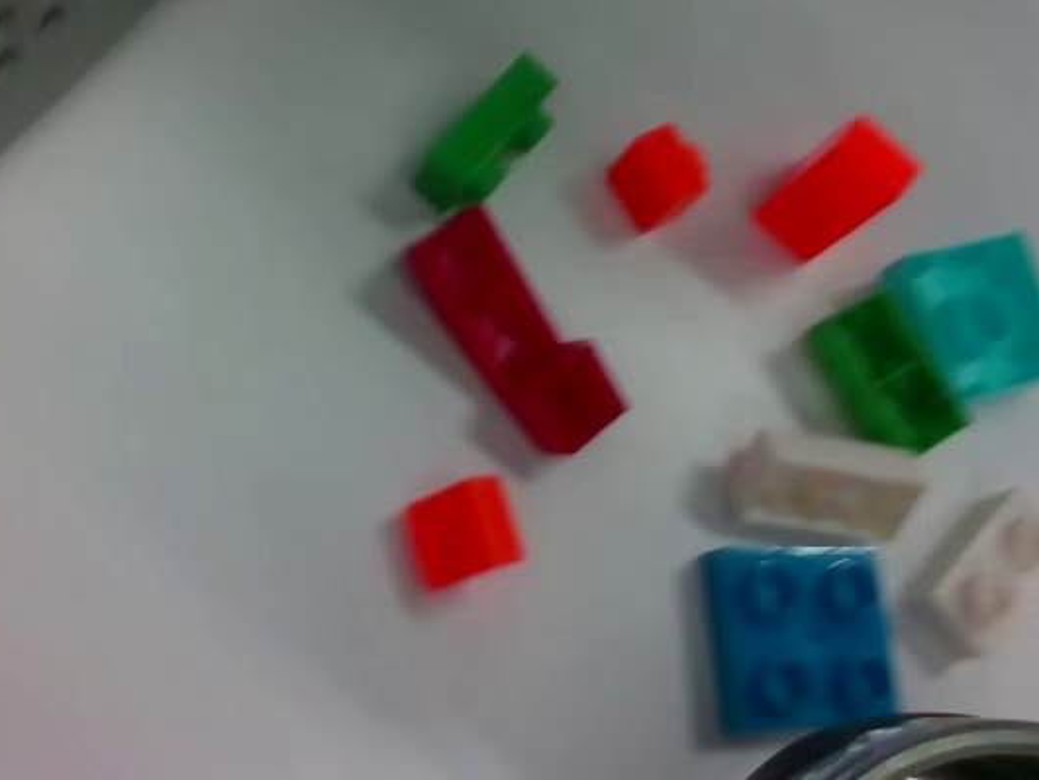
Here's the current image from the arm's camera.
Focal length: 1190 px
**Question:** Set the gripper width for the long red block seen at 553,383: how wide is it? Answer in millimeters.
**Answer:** 16 mm

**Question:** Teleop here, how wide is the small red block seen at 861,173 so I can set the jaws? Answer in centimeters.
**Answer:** 1.6 cm

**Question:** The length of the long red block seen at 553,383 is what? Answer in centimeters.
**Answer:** 4.8 cm

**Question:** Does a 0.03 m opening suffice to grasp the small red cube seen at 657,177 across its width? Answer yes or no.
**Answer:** Yes

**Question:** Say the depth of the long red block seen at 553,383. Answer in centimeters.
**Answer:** 22.1 cm

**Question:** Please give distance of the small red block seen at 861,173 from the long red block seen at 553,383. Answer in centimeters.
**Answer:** 7.3 cm

